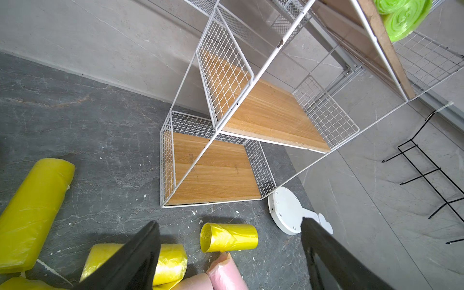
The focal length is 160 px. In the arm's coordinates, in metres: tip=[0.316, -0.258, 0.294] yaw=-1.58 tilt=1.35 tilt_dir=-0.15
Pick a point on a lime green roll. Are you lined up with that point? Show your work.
Lime green roll: at (405, 19)
Where the gripper would land if it went straight down: below the image
Error right in the image ≈ 0.109 m
Error up in the image ≈ 0.166 m
Image right, in the arm's axes = (cos(yaw), sin(yaw)) = (cos(-1.58), sin(-1.58)) = (-0.009, -1.000)
Image up, in the arm's axes = (-sin(yaw), cos(yaw)) = (1.000, -0.009)
Move = error right × image right + error up × image up = 0.109 × (-0.009, -1.000) + 0.166 × (1.000, -0.009) = (0.165, -0.110) m
Target = tip + move = (0.316, -0.258) + (0.165, -0.110) = (0.481, -0.368) m
Distance to move = √(0.165² + (-0.110)²) = 0.198 m
Lined up (within 0.02 m)? 0.198 ≥ 0.02, so no
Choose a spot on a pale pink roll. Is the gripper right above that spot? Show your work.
Pale pink roll: at (223, 272)
Where the gripper would land if it went straight down: below the image
Error right in the image ≈ 0.136 m
Error up in the image ≈ 0.033 m
Image right, in the arm's axes = (cos(yaw), sin(yaw)) = (cos(-1.58), sin(-1.58)) = (-0.009, -1.000)
Image up, in the arm's axes = (-sin(yaw), cos(yaw)) = (1.000, -0.009)
Move = error right × image right + error up × image up = 0.136 × (-0.009, -1.000) + 0.033 × (1.000, -0.009) = (0.032, -0.136) m
Target = tip + move = (0.316, -0.258) + (0.032, -0.136) = (0.348, -0.394) m
Distance to move = √(0.032² + (-0.136)²) = 0.140 m
Lined up (within 0.02 m)? 0.140 ≥ 0.02, so no
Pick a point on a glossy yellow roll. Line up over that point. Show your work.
Glossy yellow roll: at (221, 237)
Where the gripper would land if it went straight down: below the image
Error right in the image ≈ 0.122 m
Error up in the image ≈ 0.083 m
Image right, in the arm's axes = (cos(yaw), sin(yaw)) = (cos(-1.58), sin(-1.58)) = (-0.009, -1.000)
Image up, in the arm's axes = (-sin(yaw), cos(yaw)) = (1.000, -0.009)
Move = error right × image right + error up × image up = 0.122 × (-0.009, -1.000) + 0.083 × (1.000, -0.009) = (0.082, -0.123) m
Target = tip + move = (0.316, -0.258) + (0.082, -0.123) = (0.398, -0.381) m
Distance to move = √(0.082² + (-0.123)²) = 0.148 m
Lined up to begin with (within 0.02 m)? 0.148 ≥ 0.02, so no
